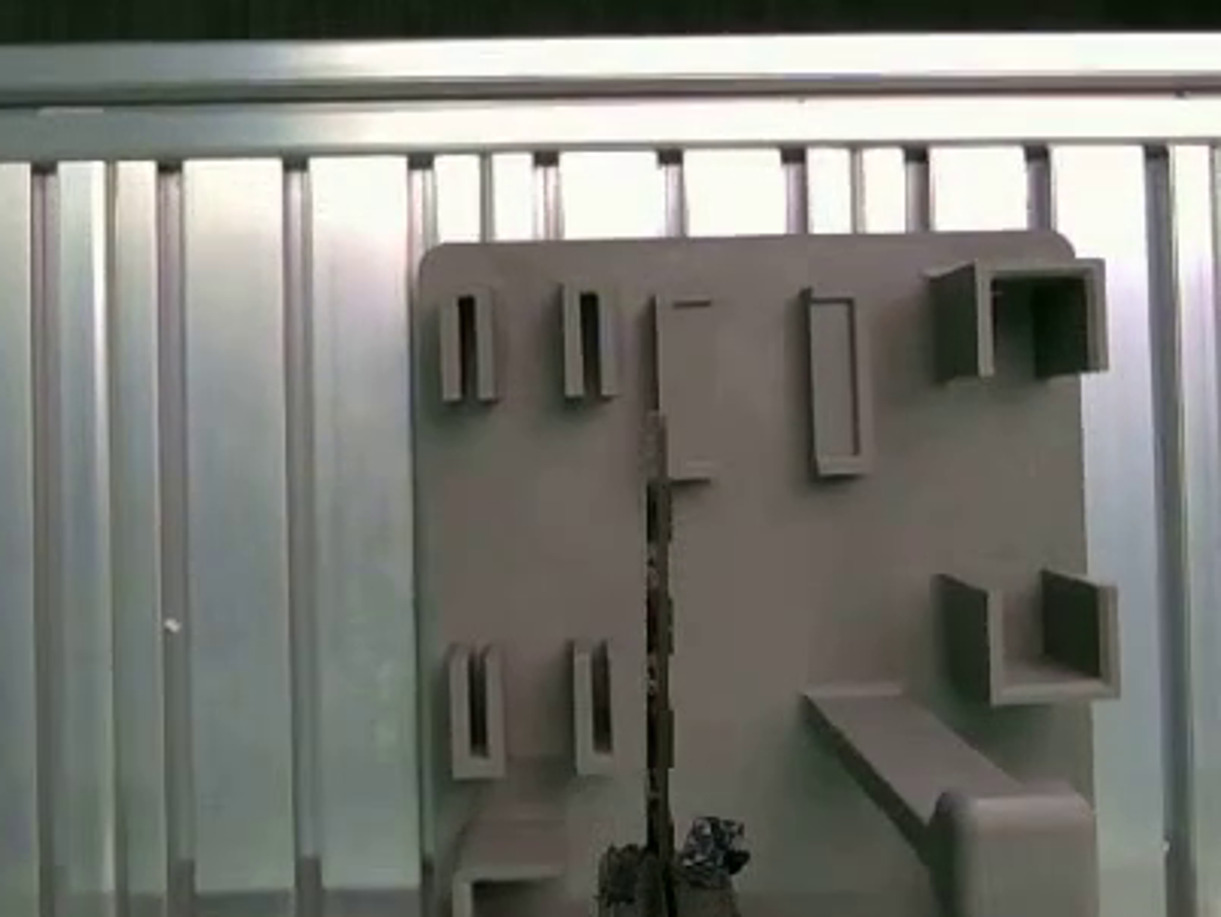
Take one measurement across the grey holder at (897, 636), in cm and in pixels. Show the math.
Actual size ≈ 20.2 cm
Opposite edges: (419, 601), (1105, 586)
Size in the image = √((1105 − 419)² + (601 − 586)²) = 686 px
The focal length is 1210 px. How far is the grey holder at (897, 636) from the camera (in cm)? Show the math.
Distance from the camera = focal length × actual size ÷ size in the image = 1210 × 20.2 ÷ 686 = 35.6 cm
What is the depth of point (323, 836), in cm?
37.5
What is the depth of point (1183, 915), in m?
0.383
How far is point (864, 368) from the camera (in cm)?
36.4
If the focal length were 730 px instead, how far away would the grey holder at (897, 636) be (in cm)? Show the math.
Distance from the camera = focal length × actual size ÷ size in the image = 730 × 20.2 ÷ 686 = 21.5 cm
